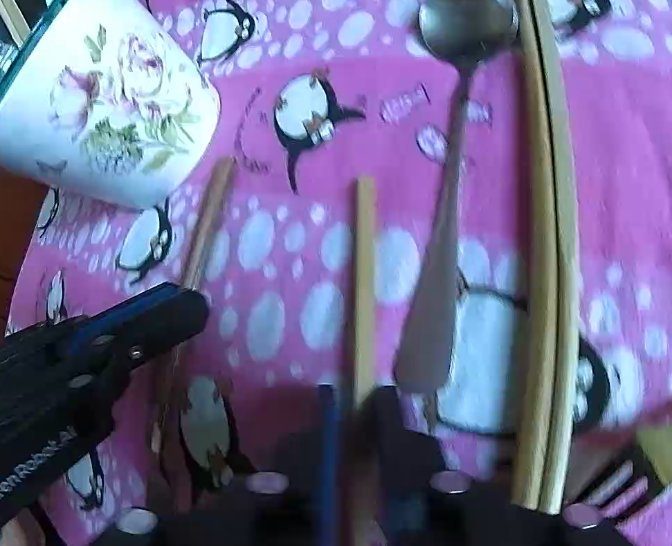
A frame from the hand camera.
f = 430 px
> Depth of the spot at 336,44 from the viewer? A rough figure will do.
18cm.
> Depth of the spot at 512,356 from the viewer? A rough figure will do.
11cm.
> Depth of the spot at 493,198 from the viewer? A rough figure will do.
12cm.
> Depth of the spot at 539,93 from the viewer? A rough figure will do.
12cm.
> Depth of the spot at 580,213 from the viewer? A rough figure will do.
11cm.
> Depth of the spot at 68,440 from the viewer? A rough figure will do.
9cm.
